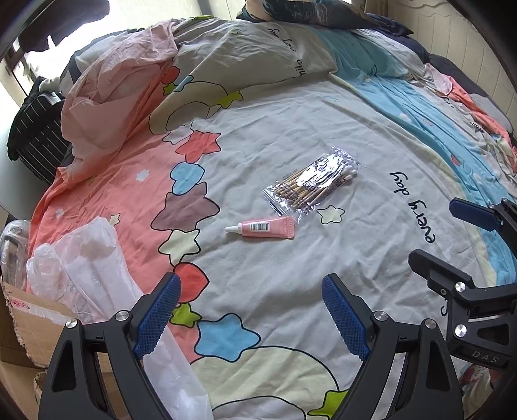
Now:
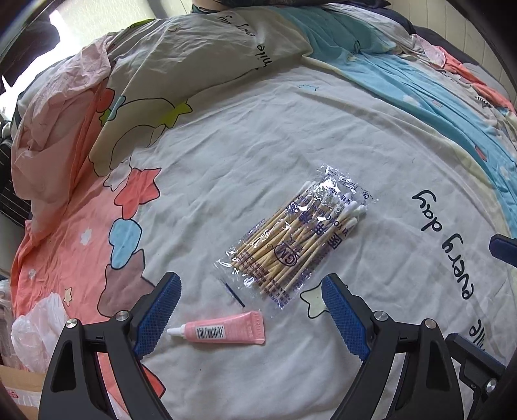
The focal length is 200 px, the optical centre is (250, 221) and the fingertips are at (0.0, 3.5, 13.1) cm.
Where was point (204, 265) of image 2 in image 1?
[255, 191]
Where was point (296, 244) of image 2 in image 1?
[316, 182]
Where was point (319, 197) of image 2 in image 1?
[330, 161]
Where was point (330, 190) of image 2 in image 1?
[337, 158]
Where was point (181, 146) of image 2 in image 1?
[237, 121]
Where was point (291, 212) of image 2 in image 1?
[313, 166]
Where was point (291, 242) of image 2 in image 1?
[313, 181]
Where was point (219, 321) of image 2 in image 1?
[266, 220]
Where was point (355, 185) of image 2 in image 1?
[353, 158]
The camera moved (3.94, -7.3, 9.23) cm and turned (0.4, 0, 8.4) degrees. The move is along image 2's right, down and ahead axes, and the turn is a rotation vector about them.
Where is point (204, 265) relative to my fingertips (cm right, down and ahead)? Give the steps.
Same point in image 1: (255, 191)
Lens distortion: small
With the camera's turn undone = (255, 191) rotated by (-0.4, 0, -8.4) degrees = (251, 192)
Disparity in y = 192 - 265 = -73 px
Pixels from centre = 192 - 221 = -29 px
Depth = (focal length * move down - pixels from centre * move ahead) / disparity = (200 * (-7.3) - (-29) * 9.23) / (-73) = (-1460 - (-267.67)) / (-73) = -1192.33 / (-73) = 16.3 cm
Right of the camera: about -4.0 cm
Down from the camera: about 3.7 cm
From the fingertips = (right, down, depth) - fingertips = (-4.0, 3.7, 16.3) - (0.0, 3.5, 13.1) = (-4.0, 0.2, 3.2) cm
If I closed now, would that point be between the fingertips? no
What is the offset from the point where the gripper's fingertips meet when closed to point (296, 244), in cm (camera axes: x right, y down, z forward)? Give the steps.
Same point in image 1: (316, 182)
Lens distortion: small
With the camera's turn undone = (316, 182) rotated by (-0.4, 0, -8.4) degrees = (310, 174)
Disparity in y = 174 - 244 = -70 px
Pixels from centre = 174 - 221 = -47 px
Depth = (focal length * move down - pixels from centre * move ahead) / disparity = (200 * (-7.3) - (-47) * 9.23) / (-70) = (-1460 - (-433.81)) / (-70) = -1026.19 / (-70) = 14.7 cm
Right of the camera = (x - centre x) * depth / focal length = (296 - 250) * 14.7 / 200 = 3.4 cm
Down from the camera = (y - centre y) * depth / focal length = (244 - 221) * 14.7 / 200 = 1.7 cm
From the fingertips = (right, down, depth) - fingertips = (3.4, 1.7, 14.7) - (0.0, 3.5, 13.1) = (3.4, -1.8, 1.6) cm
If I closed now, would that point be between the fingertips? no
